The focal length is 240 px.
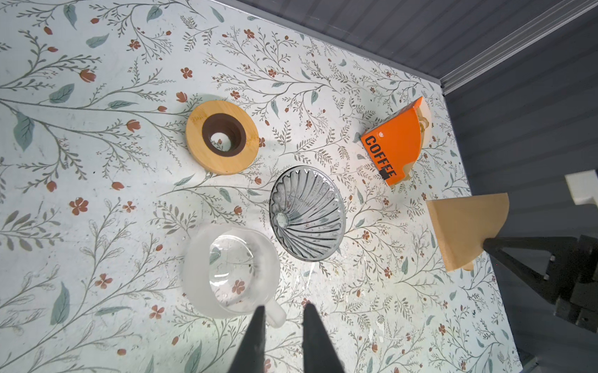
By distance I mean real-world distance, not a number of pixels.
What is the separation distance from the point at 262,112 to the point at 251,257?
21.7 centimetres

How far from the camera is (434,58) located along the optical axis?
70.0 cm

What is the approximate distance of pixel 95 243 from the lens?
24.0 cm

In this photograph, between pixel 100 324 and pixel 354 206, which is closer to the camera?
pixel 100 324

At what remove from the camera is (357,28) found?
0.557 metres

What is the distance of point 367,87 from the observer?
556 mm

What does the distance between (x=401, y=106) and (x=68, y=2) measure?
63.6cm

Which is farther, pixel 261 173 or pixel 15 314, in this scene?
pixel 261 173

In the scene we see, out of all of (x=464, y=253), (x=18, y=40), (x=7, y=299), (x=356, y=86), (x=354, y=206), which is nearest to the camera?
(x=7, y=299)

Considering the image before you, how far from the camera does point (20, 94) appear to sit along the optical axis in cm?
23.5

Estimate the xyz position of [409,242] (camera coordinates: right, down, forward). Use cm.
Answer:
(22.1, 10.5, 49.8)

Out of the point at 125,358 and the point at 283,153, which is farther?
the point at 283,153

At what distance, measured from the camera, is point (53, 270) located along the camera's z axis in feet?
0.719

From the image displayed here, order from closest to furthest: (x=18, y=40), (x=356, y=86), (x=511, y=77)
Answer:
(x=18, y=40) → (x=356, y=86) → (x=511, y=77)

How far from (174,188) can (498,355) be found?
0.731 metres

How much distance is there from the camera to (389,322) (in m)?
0.420

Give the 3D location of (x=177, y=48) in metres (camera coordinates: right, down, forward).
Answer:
(-0.180, -0.191, 0.339)

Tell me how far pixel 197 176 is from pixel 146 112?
101 mm

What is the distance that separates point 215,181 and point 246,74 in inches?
7.28

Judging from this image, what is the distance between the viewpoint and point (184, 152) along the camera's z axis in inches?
12.21

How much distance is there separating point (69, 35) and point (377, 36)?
0.595m

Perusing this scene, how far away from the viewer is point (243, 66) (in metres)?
0.393

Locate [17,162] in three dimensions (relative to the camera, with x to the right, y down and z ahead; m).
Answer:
(-0.286, -0.023, 0.223)
